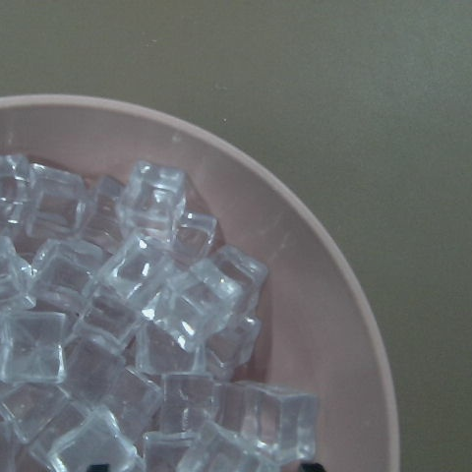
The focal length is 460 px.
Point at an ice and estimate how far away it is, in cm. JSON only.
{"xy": [30, 334], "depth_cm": 16.5}
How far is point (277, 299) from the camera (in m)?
0.188
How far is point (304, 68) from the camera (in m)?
0.268
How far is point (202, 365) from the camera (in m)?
0.174
